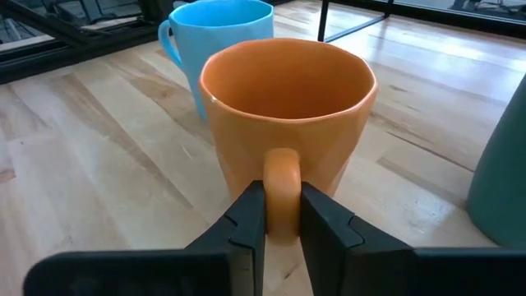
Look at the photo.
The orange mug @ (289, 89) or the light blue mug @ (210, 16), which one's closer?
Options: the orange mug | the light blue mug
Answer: the orange mug
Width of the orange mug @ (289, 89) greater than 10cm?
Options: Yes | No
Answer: No
